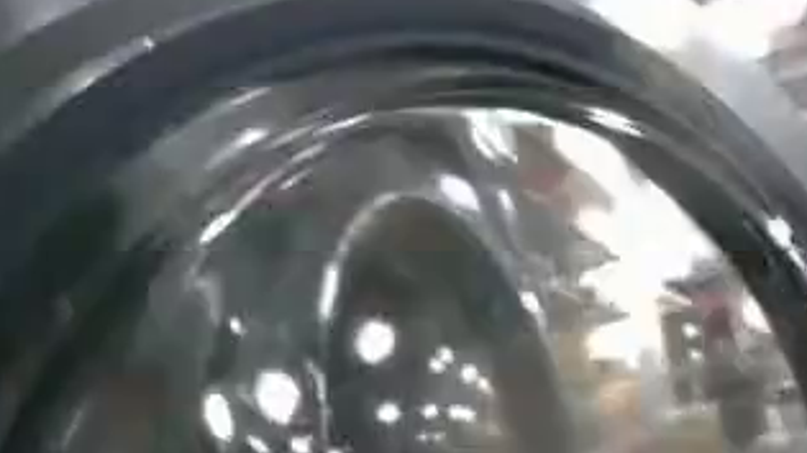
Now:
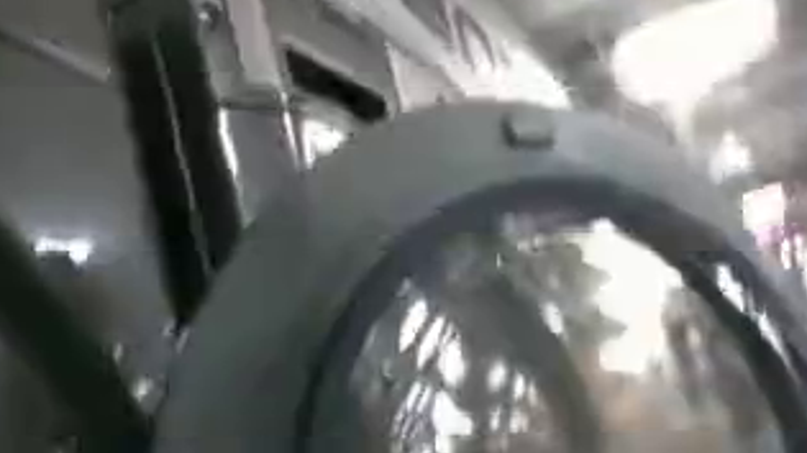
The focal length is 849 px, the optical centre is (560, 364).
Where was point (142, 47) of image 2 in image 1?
out of view
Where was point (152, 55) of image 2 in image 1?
out of view
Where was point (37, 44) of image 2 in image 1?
out of view
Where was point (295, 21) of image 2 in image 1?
out of view
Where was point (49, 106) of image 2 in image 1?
out of view
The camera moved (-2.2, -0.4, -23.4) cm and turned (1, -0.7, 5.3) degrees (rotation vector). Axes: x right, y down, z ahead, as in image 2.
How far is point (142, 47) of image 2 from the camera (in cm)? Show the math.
Match in image 1: out of view, so can't triangulate
Depth ≈ 58.5 cm
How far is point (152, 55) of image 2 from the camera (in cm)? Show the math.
Match in image 1: out of view, so can't triangulate
Depth ≈ 58.5 cm
